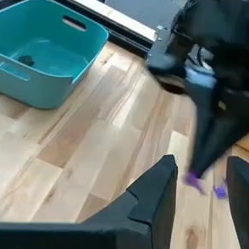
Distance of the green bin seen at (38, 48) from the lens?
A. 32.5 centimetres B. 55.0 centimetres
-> B
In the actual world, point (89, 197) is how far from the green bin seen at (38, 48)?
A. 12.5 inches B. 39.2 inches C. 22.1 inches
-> A
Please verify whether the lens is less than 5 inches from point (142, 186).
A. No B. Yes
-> B
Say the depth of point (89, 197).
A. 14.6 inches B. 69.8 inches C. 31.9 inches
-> A
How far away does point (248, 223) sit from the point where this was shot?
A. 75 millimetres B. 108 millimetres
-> A
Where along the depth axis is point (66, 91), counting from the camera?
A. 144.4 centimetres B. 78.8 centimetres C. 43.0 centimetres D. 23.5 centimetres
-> C
